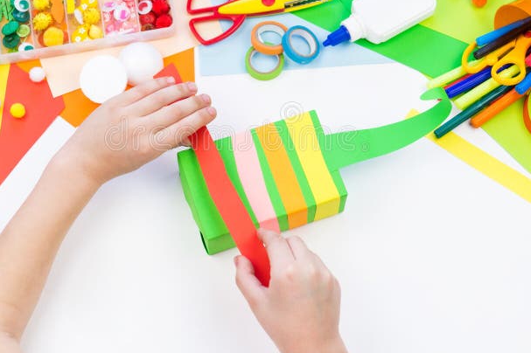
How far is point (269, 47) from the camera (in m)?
0.87
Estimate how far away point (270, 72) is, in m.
0.86
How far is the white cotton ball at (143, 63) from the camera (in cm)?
84.4
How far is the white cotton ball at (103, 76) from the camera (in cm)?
83.3
